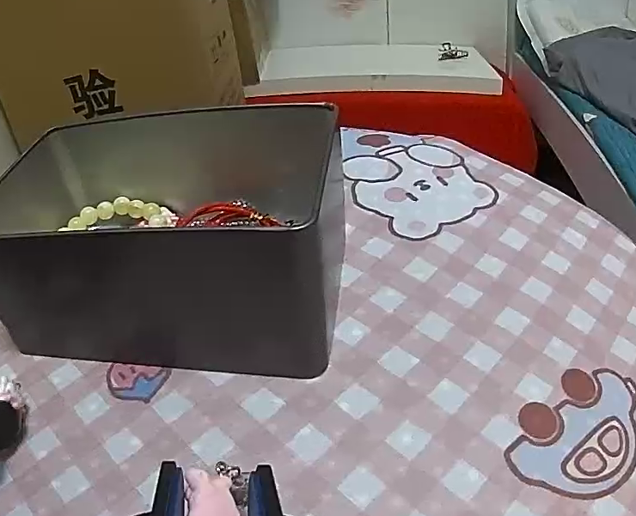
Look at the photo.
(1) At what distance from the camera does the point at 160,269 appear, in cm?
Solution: 16.7 cm, roughly.
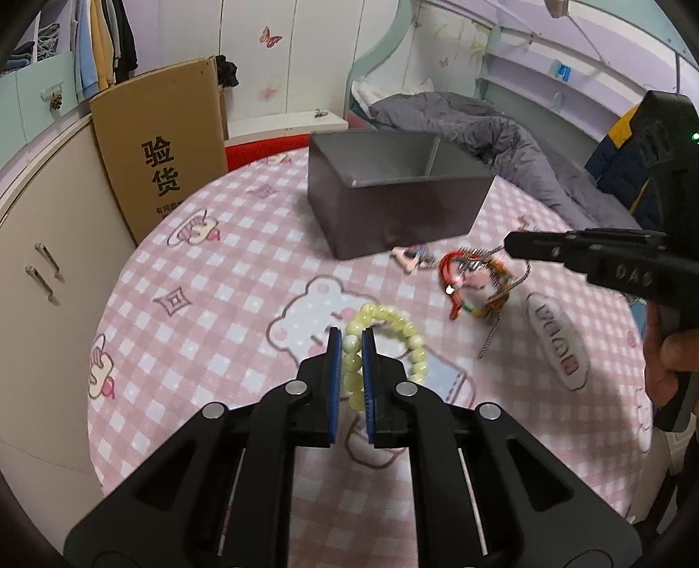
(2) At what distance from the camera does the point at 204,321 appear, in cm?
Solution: 15.8 cm, roughly.
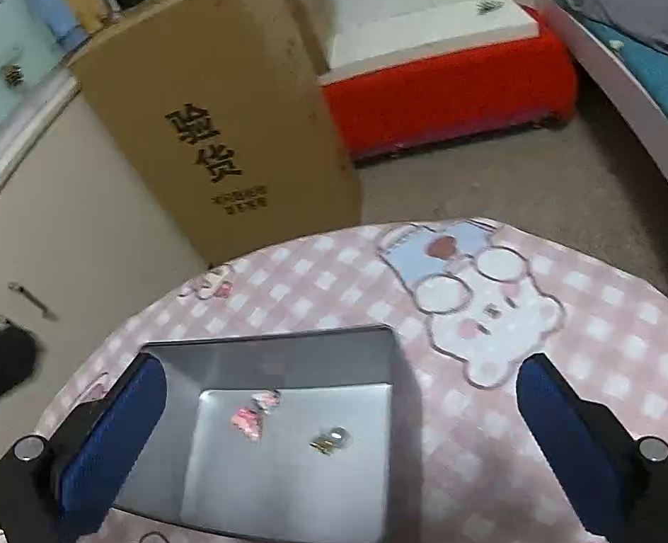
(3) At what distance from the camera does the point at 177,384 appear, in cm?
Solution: 24.5 cm, roughly.
